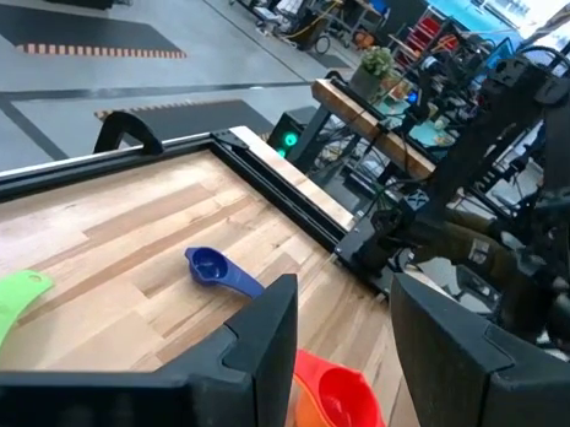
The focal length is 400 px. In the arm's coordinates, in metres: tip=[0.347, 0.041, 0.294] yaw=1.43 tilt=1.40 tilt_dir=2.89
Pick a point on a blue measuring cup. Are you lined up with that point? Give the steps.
Blue measuring cup: at (213, 270)
Where the gripper would land if lowered straight down: below the picture
Error right in the picture: about 0.012 m
Error up in the picture: about 0.323 m
Picture right, in the arm's axes = (cos(yaw), sin(yaw)) = (cos(1.43), sin(1.43)) = (0.140, 0.990)
Picture up, in the arm's axes = (-sin(yaw), cos(yaw)) = (-0.990, 0.140)
Move = error right * picture right + error up * picture up = 0.012 * (0.140, 0.990) + 0.323 * (-0.990, 0.140) = (-0.318, 0.057) m
Target = tip + move = (0.347, 0.041) + (-0.318, 0.057) = (0.029, 0.098) m
Length of the move = sqrt((-0.318)^2 + 0.057^2) = 0.323 m
Lined up (within 0.02 m)? 0.323 >= 0.02, so no
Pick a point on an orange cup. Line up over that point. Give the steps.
Orange cup: at (338, 410)
Where the gripper would land if lowered straight down: below the picture
Error right in the picture: about 0.191 m
Error up in the picture: about 0.184 m
Picture right, in the arm's axes = (cos(yaw), sin(yaw)) = (cos(1.43), sin(1.43)) = (0.140, 0.990)
Picture up, in the arm's axes = (-sin(yaw), cos(yaw)) = (-0.990, 0.140)
Move = error right * picture right + error up * picture up = 0.191 * (0.140, 0.990) + 0.184 * (-0.990, 0.140) = (-0.155, 0.215) m
Target = tip + move = (0.347, 0.041) + (-0.155, 0.215) = (0.192, 0.256) m
Length of the move = sqrt((-0.155)^2 + 0.215^2) = 0.265 m
Lined up to begin with (within 0.02 m)? 0.265 >= 0.02, so no
